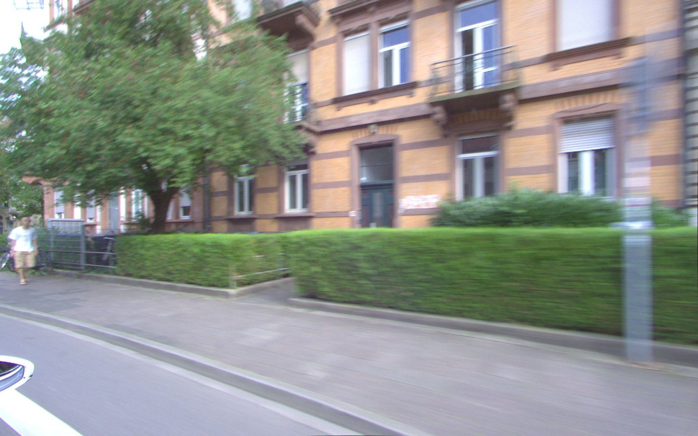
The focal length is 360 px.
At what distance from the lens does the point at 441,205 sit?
9587 millimetres

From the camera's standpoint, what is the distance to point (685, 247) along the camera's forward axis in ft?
11.4

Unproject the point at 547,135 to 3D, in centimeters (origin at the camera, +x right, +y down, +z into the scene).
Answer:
(501, -217, 904)

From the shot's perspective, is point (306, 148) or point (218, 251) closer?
point (218, 251)

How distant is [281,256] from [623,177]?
821cm

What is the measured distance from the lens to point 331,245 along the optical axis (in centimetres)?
565

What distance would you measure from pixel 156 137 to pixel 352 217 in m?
6.06

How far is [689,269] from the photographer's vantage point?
349 centimetres

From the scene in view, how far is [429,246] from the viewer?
4.80 m

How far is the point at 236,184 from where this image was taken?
47.2ft

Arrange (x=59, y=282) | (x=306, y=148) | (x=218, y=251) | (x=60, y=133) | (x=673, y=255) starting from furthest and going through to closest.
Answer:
1. (x=306, y=148)
2. (x=59, y=282)
3. (x=60, y=133)
4. (x=218, y=251)
5. (x=673, y=255)

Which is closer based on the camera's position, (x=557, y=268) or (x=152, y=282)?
(x=557, y=268)

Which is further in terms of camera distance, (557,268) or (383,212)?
(383,212)

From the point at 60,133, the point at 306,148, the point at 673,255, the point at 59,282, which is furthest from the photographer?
the point at 306,148

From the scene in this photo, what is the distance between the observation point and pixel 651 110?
3.45 m

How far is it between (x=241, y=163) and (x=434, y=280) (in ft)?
18.5

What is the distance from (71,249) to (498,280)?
497 inches

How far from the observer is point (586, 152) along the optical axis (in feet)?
29.1

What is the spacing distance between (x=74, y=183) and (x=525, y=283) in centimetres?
901

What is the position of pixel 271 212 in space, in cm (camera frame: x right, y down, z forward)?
(-291, -45, 1325)

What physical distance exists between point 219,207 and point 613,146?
43.0 feet

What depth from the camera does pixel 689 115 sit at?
7.69m

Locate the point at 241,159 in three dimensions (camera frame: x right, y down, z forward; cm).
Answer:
(-254, -148, 839)
